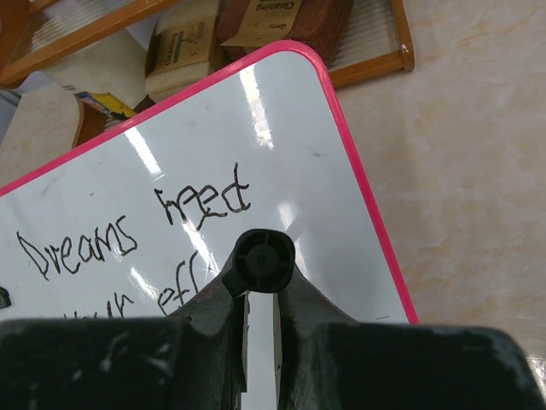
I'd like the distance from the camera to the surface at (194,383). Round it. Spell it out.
Five centimetres
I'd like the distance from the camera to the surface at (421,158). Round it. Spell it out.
Thirty-two centimetres
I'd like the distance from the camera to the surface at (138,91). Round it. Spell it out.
Forty-seven centimetres
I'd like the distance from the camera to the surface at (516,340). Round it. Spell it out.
Twenty-four centimetres
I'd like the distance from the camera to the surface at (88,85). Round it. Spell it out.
Forty-four centimetres
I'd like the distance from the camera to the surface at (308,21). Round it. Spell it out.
Thirty-five centimetres
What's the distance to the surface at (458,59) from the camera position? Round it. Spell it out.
Thirty-four centimetres
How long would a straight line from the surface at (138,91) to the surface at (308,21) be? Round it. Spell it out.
Twenty-six centimetres
